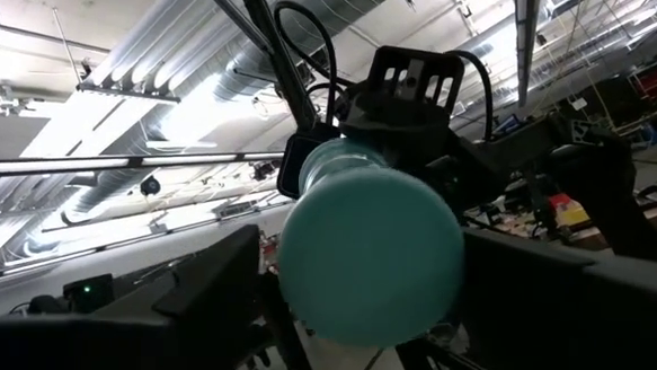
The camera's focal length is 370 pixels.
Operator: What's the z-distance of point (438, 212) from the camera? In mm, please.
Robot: 83
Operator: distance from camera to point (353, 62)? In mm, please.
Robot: 3947
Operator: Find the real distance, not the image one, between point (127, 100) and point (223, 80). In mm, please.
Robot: 706
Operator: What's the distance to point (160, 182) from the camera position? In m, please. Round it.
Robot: 4.19
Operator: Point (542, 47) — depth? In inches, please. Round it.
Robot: 197
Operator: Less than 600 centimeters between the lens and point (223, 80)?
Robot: yep
